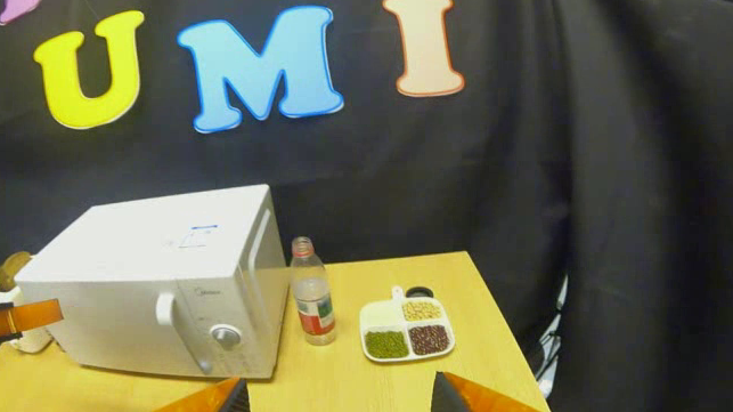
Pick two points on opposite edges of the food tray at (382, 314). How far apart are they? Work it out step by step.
Physical size ≈ 15.6 cm
Opposite edges: (360, 329), (447, 317)
Size in pixels = sqrt((447 - 360)^2 + (329 - 317)^2) = 88 px
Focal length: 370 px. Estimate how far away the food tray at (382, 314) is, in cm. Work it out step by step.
Distance = focal length * physical size / size in pixels = 370 * 15.6 / 88 = 65.6 cm
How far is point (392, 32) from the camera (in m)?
0.671
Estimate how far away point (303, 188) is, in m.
0.806
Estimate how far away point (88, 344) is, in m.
0.505
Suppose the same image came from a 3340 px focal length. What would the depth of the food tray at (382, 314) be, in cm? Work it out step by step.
Distance = focal length * physical size / size in pixels = 3340 * 15.6 / 88 = 592.1 cm
